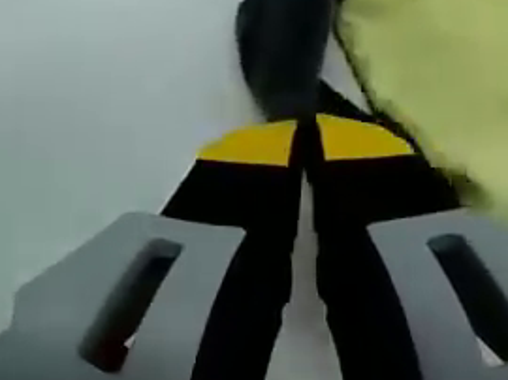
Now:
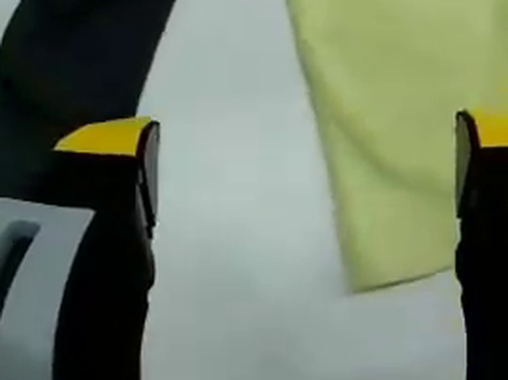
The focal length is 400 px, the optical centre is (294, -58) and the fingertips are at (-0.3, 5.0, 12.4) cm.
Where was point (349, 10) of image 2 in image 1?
[418, 58]
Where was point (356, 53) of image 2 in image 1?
[436, 112]
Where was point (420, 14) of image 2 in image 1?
[492, 59]
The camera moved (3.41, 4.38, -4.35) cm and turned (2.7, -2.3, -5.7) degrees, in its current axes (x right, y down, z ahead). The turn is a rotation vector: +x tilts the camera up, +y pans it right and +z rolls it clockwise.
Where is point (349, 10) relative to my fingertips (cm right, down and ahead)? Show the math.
Same point in image 1: (418, 58)
Lens distortion: too large to triangulate
Depth ~ 24.2 cm
Right of the camera = (x - centre x) * depth / focal length = (349 - 294) * 24.2 / 400 = 3.3 cm
Down from the camera = (y - centre y) * depth / focal length = (10 - (-58)) * 24.2 / 400 = 4.1 cm
Offset = (right, down, depth) - fingertips = (3.3, 4.1, 24.2) - (-0.3, 5.0, 12.4) = (3.6, -0.9, 11.8) cm
Between the fingers? no
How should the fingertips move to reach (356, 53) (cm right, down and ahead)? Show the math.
Same point in image 1: (436, 112)
Lens distortion: too large to triangulate
Depth ~ 22.0 cm
Right of the camera ~ 3.5 cm
Down from the camera ~ 6.3 cm
Offset = (right, down, depth) - fingertips = (3.5, 6.3, 22.0) - (-0.3, 5.0, 12.4) = (3.8, 1.3, 9.6) cm
Between the fingers? no
